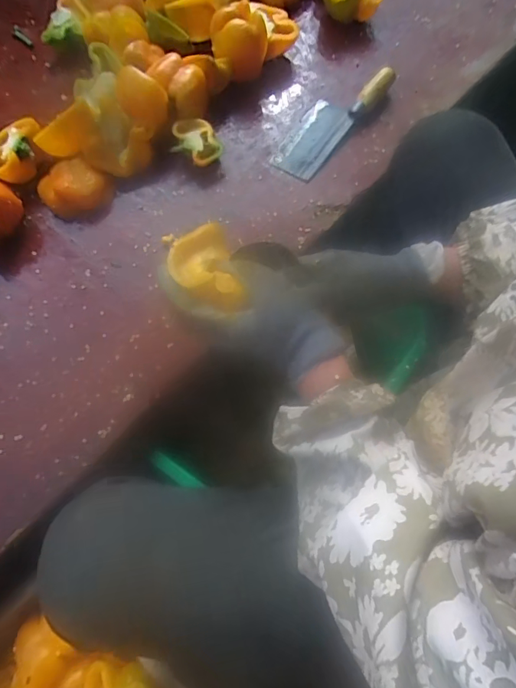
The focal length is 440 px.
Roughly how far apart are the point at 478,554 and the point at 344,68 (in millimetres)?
694

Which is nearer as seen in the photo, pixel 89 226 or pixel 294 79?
pixel 89 226

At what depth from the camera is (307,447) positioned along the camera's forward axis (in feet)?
1.079

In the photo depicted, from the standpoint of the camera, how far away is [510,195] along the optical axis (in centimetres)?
53.2

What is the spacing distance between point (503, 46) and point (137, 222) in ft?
2.146

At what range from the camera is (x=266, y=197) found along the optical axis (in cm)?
58.2

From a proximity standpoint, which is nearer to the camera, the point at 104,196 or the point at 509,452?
the point at 509,452

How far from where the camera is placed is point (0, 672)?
1.533 feet

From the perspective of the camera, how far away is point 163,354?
1.621 feet

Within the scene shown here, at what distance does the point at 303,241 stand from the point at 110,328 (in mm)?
263

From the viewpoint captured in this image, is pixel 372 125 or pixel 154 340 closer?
pixel 154 340

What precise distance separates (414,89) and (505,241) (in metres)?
0.405

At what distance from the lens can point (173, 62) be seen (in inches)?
22.39

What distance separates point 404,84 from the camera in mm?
656

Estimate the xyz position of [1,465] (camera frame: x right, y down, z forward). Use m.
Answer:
(-0.258, 0.122, 0.437)

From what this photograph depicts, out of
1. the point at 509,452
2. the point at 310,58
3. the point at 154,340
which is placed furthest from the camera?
the point at 310,58

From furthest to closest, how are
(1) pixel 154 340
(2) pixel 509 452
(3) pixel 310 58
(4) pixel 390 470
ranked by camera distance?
(3) pixel 310 58, (1) pixel 154 340, (4) pixel 390 470, (2) pixel 509 452

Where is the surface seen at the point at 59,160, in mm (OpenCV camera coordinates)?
(-256, -237, 562)

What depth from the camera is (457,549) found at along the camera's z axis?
23.8cm

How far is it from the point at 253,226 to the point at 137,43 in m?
0.291

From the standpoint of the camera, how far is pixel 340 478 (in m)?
0.324

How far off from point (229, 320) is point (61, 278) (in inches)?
10.72

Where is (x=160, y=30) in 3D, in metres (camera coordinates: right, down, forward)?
(-0.135, -0.437, 0.607)
